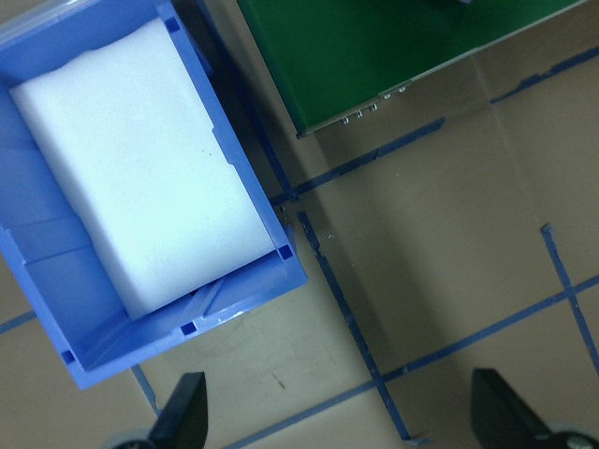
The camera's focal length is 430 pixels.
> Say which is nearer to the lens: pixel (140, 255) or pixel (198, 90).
The nearer one is pixel (198, 90).
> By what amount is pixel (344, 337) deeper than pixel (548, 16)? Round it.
Pixel (344, 337) sits 0.10 m further back.
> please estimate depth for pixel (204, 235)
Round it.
Close to 0.44 m.
